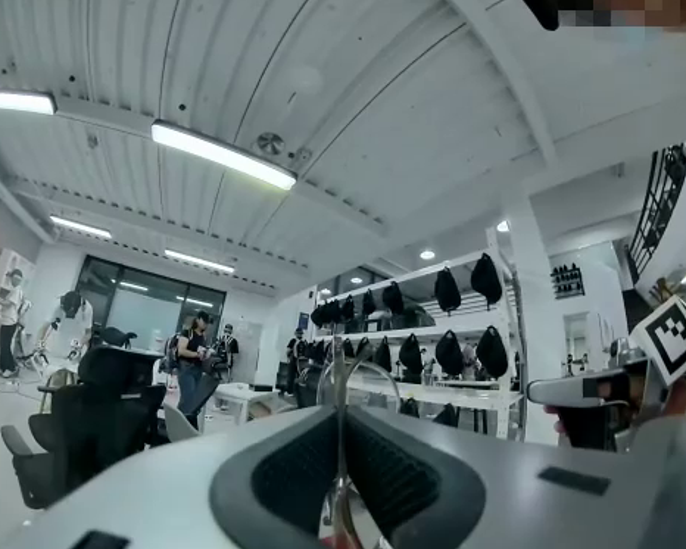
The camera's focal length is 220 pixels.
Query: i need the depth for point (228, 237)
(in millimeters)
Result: 3341
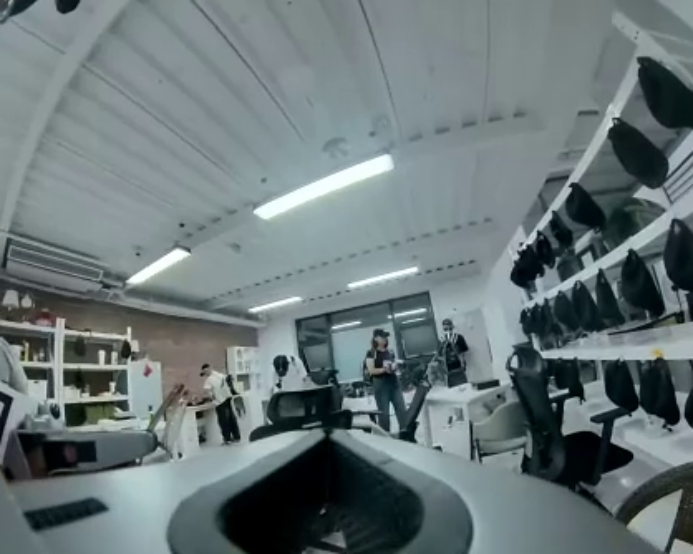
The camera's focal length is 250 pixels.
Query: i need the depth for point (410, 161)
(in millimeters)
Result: 2014
